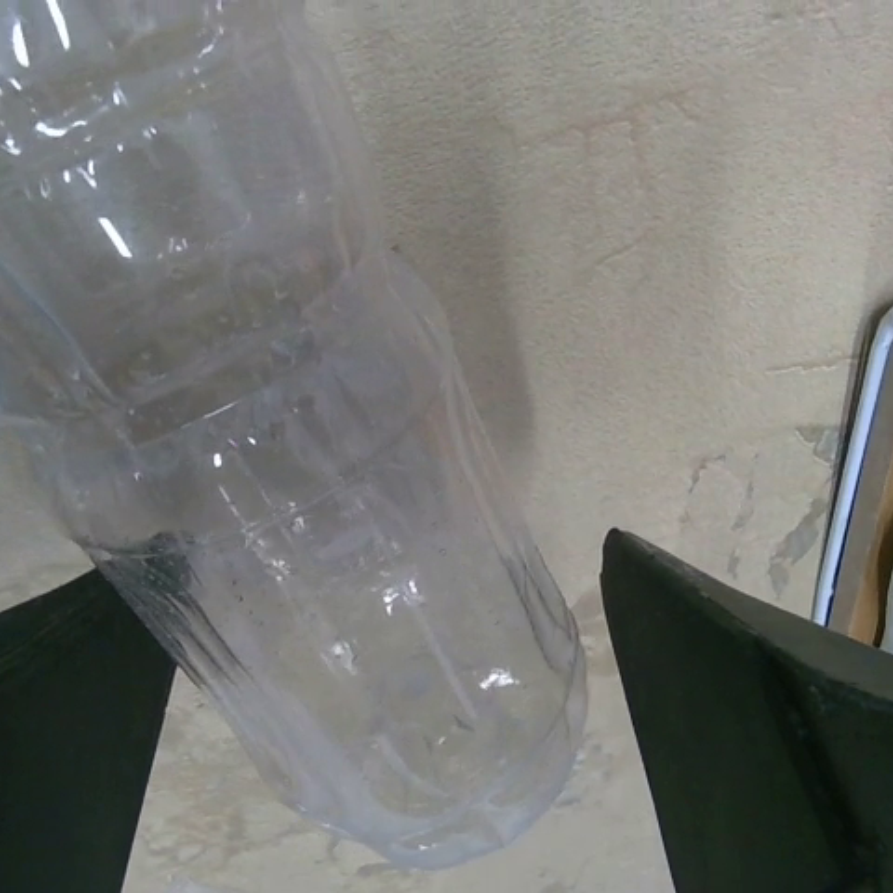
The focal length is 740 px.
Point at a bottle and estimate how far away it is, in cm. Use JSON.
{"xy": [116, 194], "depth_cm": 11.7}
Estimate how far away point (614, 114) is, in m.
0.136
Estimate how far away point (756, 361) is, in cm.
18.2
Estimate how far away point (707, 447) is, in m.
0.195
